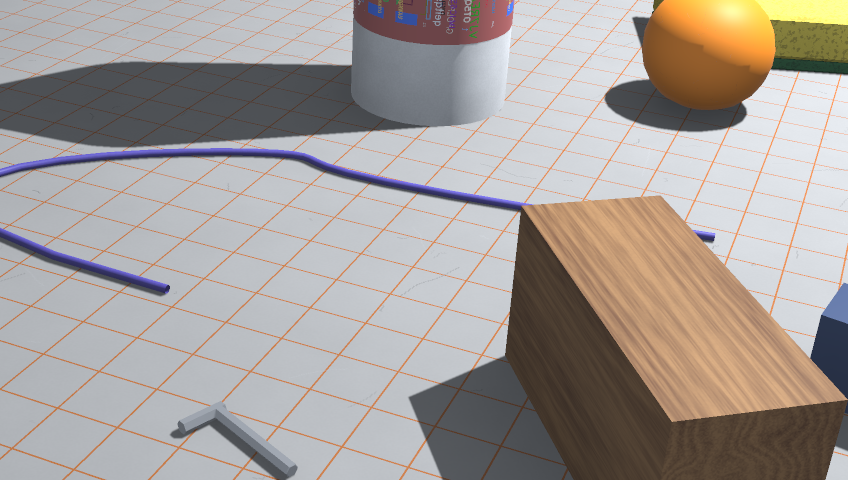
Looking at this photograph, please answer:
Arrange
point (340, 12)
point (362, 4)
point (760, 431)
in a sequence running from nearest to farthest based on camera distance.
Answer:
1. point (760, 431)
2. point (362, 4)
3. point (340, 12)

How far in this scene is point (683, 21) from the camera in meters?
0.58

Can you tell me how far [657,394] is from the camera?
300 mm

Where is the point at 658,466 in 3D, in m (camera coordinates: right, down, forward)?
(0.058, 0.056, 0.300)

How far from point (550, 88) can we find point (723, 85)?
0.291ft

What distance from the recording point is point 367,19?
1.848 ft

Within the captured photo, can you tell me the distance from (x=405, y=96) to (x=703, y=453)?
0.30 metres

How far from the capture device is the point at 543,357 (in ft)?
1.23

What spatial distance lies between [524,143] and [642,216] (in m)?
0.18

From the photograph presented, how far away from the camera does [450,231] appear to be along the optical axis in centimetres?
48.5

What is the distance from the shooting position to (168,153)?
0.53m

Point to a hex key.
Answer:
(239, 431)

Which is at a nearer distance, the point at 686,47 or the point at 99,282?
the point at 99,282

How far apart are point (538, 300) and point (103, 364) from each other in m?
0.14

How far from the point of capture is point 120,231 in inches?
18.48

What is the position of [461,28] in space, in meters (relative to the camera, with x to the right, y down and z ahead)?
(0.017, -0.095, 0.551)

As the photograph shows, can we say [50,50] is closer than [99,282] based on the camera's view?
No

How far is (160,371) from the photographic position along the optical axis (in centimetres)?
39.2
